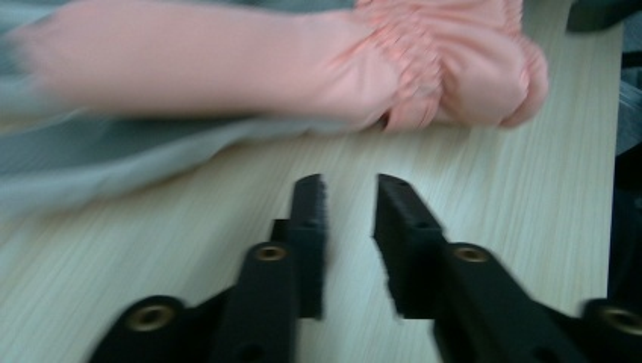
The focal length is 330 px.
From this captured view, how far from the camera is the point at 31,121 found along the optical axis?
0.403 feet

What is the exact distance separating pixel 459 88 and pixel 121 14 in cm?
11.2

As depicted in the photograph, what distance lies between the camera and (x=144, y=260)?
117 mm

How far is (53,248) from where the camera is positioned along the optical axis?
0.11m

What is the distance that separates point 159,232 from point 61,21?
7.1 centimetres

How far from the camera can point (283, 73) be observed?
0.347 feet

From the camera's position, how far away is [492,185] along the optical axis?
15.6 centimetres

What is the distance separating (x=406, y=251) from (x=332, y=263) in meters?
0.06

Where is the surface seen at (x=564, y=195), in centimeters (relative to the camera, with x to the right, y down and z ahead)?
(12.1, 0.7, 16.2)

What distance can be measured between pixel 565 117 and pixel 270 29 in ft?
0.55

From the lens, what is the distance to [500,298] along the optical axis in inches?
2.23

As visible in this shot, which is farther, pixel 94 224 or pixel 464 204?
pixel 464 204

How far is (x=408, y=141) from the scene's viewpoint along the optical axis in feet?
0.51

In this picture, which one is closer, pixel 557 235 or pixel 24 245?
pixel 24 245

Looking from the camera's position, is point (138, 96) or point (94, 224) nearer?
point (138, 96)

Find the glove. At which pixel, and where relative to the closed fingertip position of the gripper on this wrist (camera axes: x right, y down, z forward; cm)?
[303, 61], offset (-1.5, -4.7, -0.6)

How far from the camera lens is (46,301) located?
0.353ft

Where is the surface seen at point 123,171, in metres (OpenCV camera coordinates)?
(-0.065, -0.003, 0.108)
